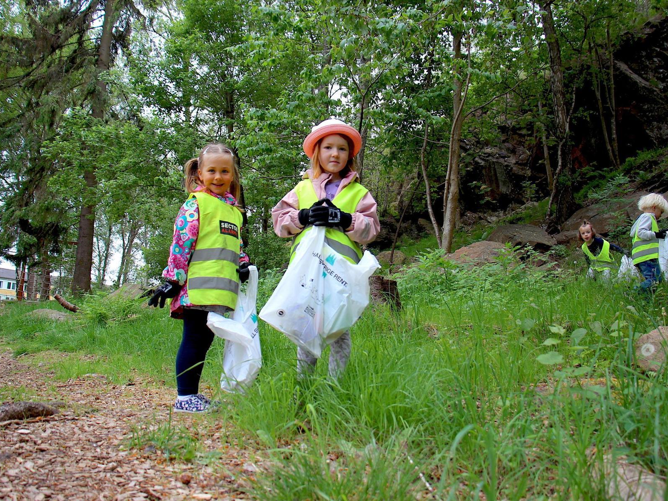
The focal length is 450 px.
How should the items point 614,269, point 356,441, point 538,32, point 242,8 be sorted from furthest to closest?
point 242,8 > point 538,32 > point 614,269 > point 356,441

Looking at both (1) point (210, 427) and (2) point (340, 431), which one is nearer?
(2) point (340, 431)

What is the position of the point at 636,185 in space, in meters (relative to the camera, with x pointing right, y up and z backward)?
(7.98, 1.70, -12.18)

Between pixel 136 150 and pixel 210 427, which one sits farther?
pixel 136 150

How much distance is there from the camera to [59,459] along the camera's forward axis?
1.90 metres

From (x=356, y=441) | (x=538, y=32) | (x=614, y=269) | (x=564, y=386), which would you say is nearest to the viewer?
(x=356, y=441)

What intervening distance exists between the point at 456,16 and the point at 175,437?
15.6 ft

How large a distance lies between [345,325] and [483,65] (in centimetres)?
945

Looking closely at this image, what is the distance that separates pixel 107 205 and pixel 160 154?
2.05m

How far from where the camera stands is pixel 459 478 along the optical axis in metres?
1.60

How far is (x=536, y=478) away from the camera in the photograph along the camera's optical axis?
4.80 feet

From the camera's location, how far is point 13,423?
90.4 inches

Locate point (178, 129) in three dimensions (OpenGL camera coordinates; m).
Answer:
(-4.41, 3.41, -12.66)

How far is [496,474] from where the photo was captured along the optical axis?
149cm

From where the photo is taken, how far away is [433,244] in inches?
634

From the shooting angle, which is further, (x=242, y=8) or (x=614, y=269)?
(x=242, y=8)

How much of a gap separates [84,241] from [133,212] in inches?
151

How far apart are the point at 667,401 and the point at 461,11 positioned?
4.87 m

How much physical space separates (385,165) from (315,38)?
3837 mm

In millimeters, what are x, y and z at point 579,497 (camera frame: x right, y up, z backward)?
(712, -718, -1337)

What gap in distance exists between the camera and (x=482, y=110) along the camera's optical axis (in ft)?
48.4

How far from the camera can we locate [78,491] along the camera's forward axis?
1.62 m

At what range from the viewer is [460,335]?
331cm
